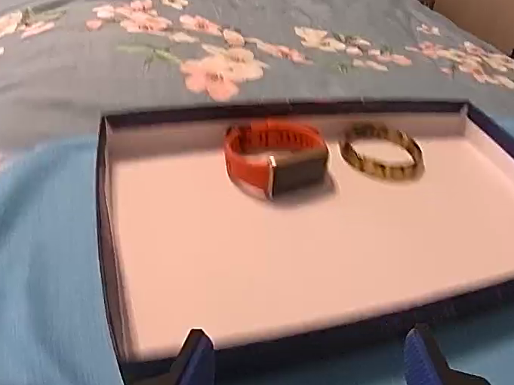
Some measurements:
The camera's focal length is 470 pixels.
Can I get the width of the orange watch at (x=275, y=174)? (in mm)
My estimate is 63 mm.
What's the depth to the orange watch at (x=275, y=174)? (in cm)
The depth is 26.7 cm.
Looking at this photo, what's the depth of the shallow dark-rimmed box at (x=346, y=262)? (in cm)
I'd say 24.7 cm.
